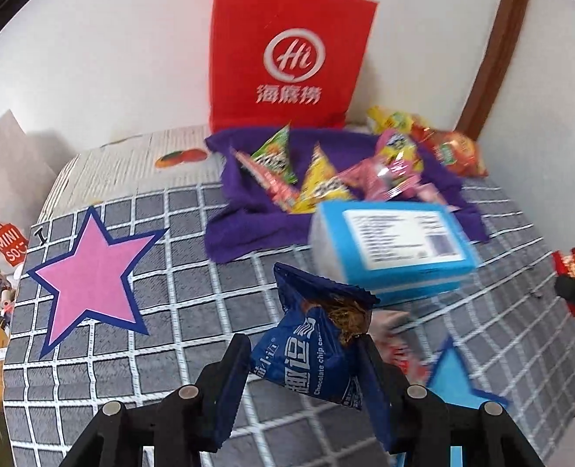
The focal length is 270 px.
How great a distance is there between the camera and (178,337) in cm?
19.6

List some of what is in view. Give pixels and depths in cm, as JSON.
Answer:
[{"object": "blue cookie pack", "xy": [322, 354], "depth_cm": 9.6}]

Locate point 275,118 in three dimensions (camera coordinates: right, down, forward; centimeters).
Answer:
(-2.0, -18.1, 39.6)

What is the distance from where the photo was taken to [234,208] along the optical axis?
24.6 cm

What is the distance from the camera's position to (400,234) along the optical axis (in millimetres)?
226

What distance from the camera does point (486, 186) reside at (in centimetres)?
47.2

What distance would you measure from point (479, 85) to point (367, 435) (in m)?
0.848

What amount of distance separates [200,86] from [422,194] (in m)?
0.413

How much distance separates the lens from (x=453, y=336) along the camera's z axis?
221mm

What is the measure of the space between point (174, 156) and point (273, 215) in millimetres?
234

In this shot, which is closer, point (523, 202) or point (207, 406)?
point (207, 406)

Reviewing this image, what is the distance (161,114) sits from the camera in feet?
1.401

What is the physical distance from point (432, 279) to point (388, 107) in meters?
0.507

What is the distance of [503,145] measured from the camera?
545 mm

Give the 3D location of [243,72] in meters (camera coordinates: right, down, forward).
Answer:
(-0.063, -0.228, 0.326)

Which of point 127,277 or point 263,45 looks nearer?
point 127,277

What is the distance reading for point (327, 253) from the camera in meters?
0.226

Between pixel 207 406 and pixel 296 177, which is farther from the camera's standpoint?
pixel 296 177
